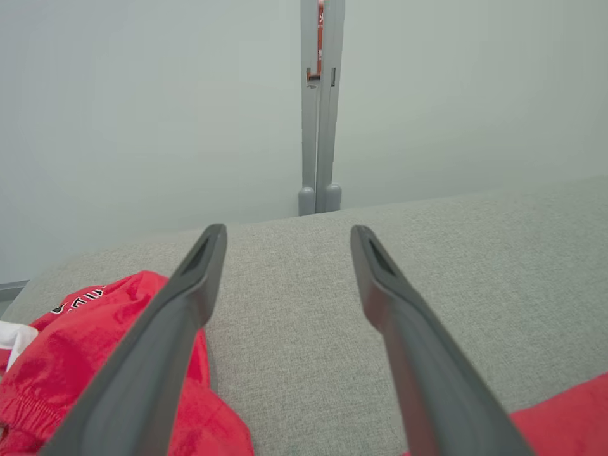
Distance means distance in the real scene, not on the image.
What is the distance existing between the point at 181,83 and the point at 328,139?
1.050ft

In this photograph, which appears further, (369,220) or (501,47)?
(501,47)

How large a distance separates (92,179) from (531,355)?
2.468ft

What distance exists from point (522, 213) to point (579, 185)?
0.180m

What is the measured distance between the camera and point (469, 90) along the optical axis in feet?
2.242

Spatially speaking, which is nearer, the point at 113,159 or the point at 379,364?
the point at 379,364

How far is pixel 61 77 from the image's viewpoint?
488 mm

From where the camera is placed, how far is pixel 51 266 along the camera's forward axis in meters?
0.393

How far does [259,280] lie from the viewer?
1.111 feet

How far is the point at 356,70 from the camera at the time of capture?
60.6 cm

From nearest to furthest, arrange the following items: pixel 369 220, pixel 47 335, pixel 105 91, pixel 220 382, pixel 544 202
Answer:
pixel 47 335
pixel 220 382
pixel 369 220
pixel 544 202
pixel 105 91

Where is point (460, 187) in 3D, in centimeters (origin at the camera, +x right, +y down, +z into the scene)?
(41.3, -10.9, 84.5)

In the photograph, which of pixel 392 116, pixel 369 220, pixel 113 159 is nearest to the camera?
pixel 369 220

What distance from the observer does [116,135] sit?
56.9 cm

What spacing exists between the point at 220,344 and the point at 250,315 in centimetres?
4.0

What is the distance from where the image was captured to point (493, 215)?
1.467ft

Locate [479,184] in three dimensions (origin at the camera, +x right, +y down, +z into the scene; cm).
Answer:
(46.7, -11.7, 85.3)

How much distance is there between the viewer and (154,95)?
0.544 m

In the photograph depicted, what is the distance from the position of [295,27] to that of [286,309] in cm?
49.6

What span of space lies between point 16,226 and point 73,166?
219mm

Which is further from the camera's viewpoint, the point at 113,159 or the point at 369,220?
the point at 113,159

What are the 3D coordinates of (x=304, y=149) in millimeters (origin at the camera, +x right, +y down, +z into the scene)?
(2, -176, 685)

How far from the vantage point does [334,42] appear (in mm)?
566
